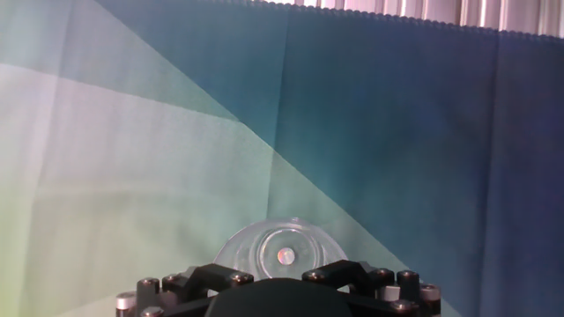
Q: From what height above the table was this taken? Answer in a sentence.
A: The lens's height over the table is 36.3 cm.
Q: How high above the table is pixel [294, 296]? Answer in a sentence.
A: Relative to the table, the height of pixel [294, 296] is 24.4 cm.
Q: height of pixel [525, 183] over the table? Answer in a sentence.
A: Pixel [525, 183] is 0.0 cm above the table.
